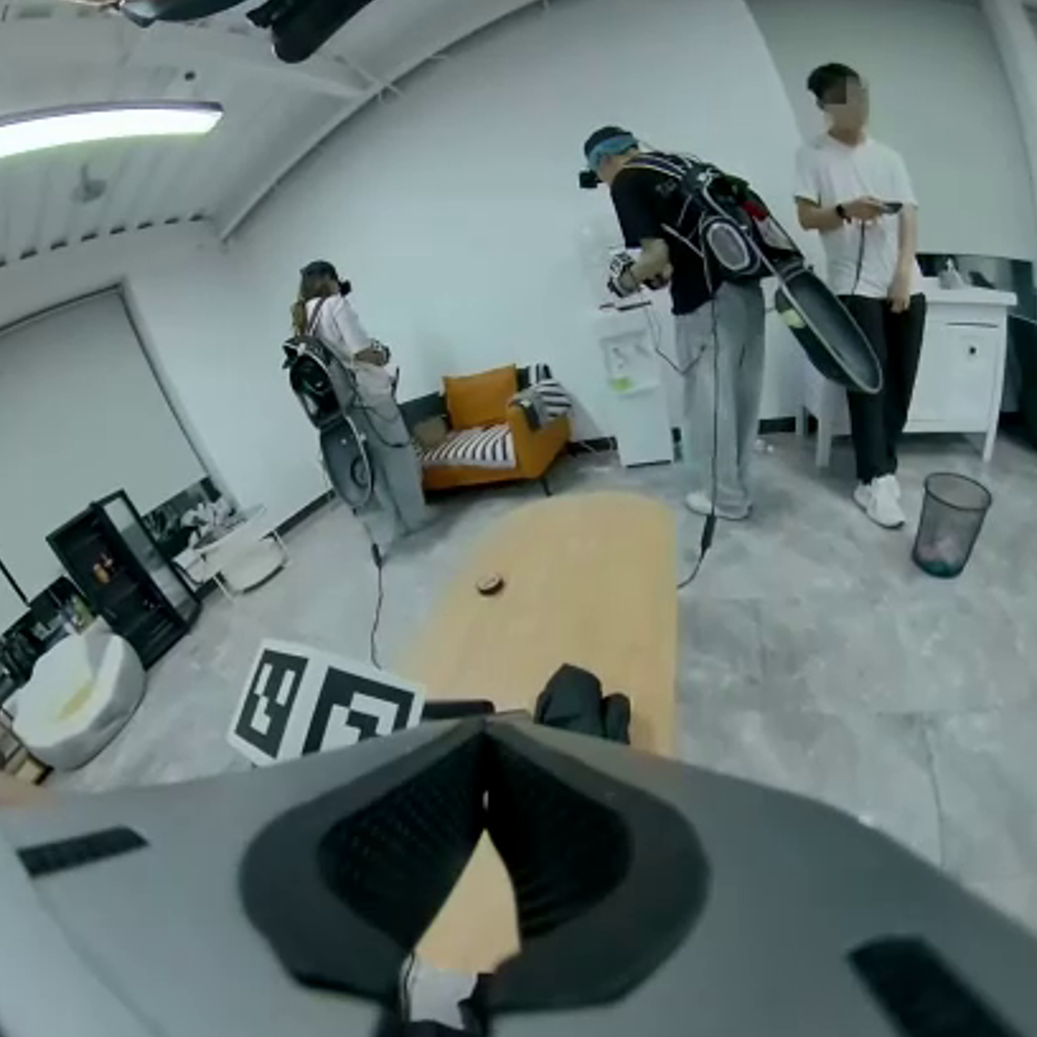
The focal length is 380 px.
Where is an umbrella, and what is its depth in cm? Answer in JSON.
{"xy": [585, 707], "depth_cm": 42.5}
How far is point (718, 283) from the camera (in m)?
0.957
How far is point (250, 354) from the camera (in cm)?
269.9
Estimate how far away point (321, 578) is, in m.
2.103
